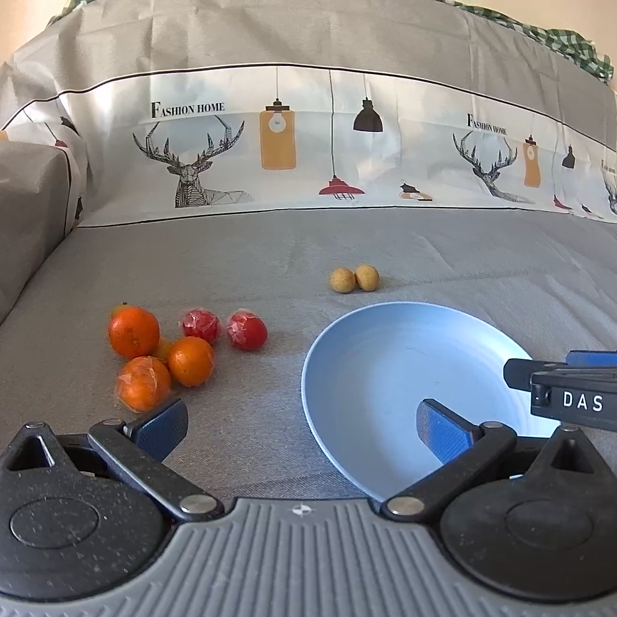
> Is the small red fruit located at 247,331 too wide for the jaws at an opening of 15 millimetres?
yes
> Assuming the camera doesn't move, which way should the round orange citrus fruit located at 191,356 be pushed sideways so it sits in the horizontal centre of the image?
right
